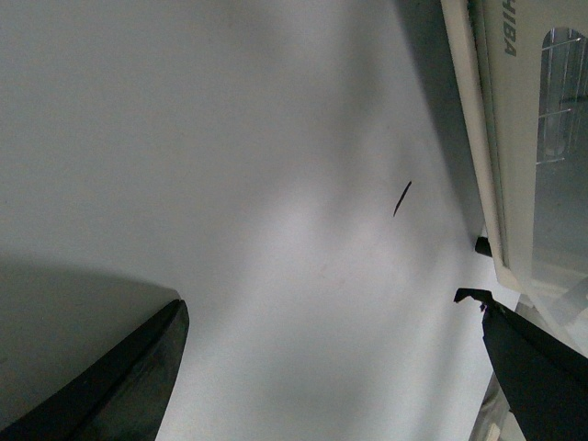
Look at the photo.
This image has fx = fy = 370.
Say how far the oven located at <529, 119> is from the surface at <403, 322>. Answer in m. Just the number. 0.154
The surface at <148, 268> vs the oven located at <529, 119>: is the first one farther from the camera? No.
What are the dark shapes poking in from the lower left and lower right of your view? They look like the fingers of your own gripper.
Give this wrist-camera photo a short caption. Toshiba appliance on a pale surface
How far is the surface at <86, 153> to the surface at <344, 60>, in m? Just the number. 0.093
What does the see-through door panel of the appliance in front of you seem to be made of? It seems to be made of glass or clear plastic.
